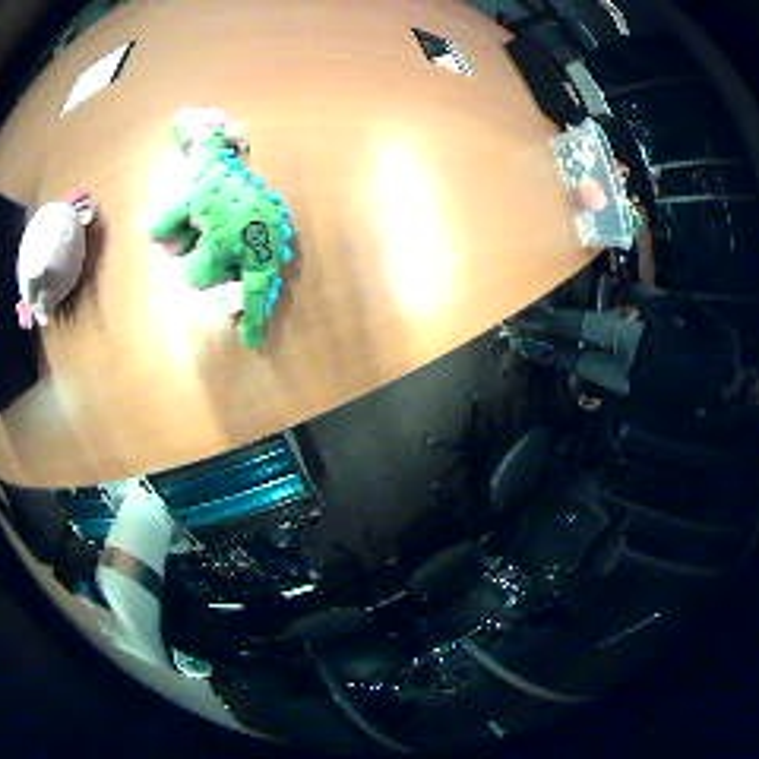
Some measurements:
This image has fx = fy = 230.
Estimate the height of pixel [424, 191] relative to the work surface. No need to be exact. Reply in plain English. Measured up from the work surface, pixel [424, 191] is at 0 centimeters.
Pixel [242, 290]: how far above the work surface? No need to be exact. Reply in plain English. Pixel [242, 290] is 4 centimeters above the work surface.
